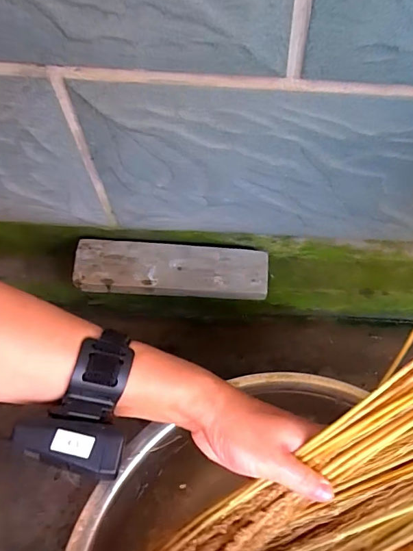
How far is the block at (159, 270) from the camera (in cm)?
53.3
